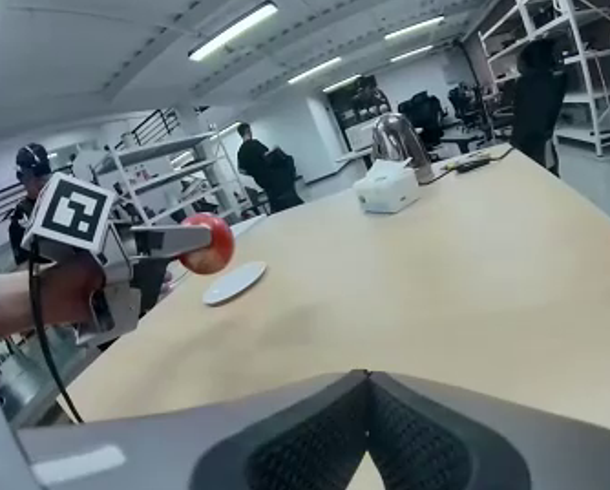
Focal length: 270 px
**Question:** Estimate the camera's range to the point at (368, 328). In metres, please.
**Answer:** Estimated at 0.291 m.

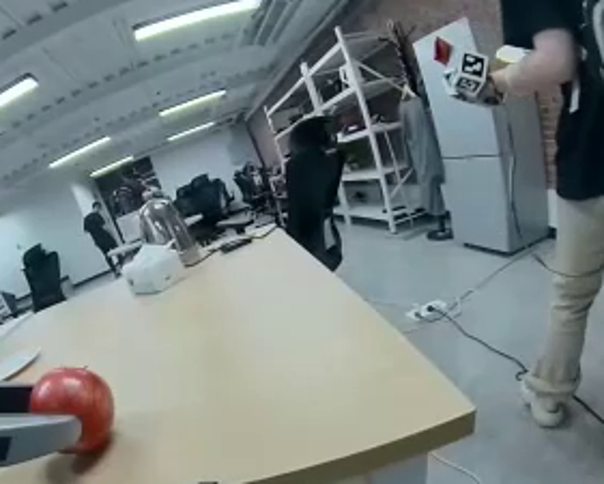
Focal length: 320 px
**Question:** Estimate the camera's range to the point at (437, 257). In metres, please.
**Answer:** Estimated at 2.516 m.

